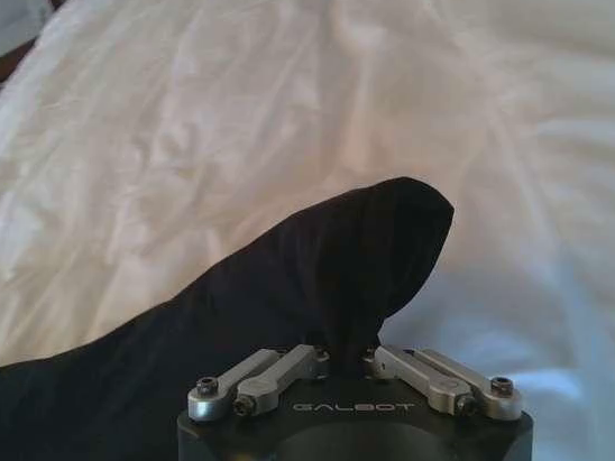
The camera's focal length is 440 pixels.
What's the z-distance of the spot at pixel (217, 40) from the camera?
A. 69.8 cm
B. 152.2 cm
A
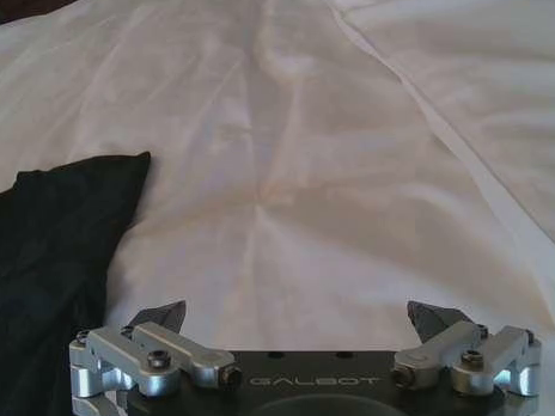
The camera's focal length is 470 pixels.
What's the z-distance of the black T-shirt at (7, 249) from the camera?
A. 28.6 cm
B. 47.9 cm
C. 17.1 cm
B
